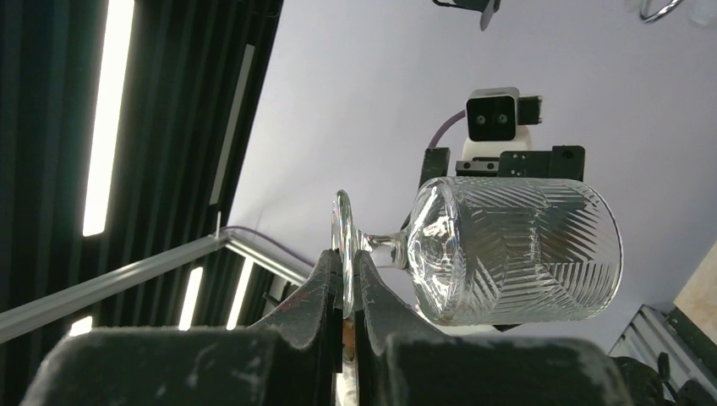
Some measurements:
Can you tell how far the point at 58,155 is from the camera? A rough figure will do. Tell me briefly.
Close to 1.6 m.

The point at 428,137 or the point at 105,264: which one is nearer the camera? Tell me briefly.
I'd say the point at 428,137.

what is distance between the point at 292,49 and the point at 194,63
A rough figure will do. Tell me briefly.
1.5 m

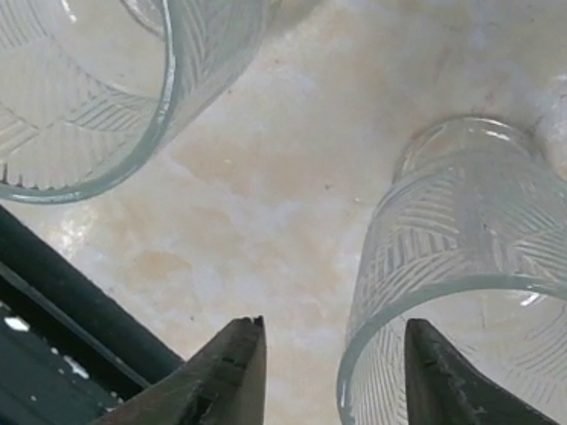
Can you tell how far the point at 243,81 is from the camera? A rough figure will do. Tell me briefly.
Close to 0.2 m.

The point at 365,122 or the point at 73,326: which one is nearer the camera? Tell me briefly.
I'd say the point at 365,122.

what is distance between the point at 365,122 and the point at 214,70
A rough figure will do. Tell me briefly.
0.1 m

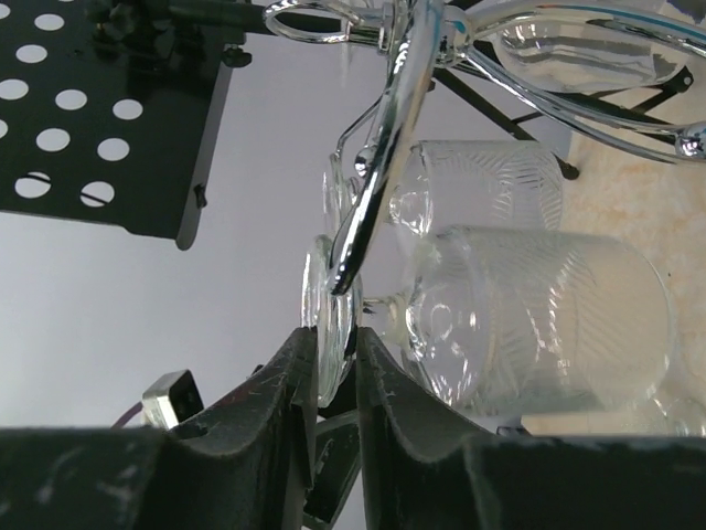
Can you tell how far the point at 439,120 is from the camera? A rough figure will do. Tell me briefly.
Close to 0.7 m.

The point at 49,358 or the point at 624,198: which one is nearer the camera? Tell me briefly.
I'd say the point at 624,198.

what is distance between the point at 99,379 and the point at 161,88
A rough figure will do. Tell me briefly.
0.5 m

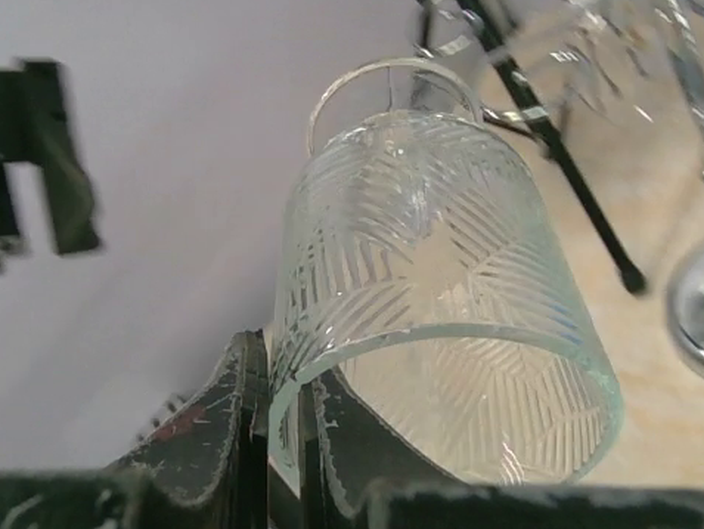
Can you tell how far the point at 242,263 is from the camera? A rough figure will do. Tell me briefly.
Close to 0.9 m.

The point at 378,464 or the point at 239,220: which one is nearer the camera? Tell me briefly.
I'd say the point at 378,464.

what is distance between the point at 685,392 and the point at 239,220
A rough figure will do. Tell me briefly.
0.5 m

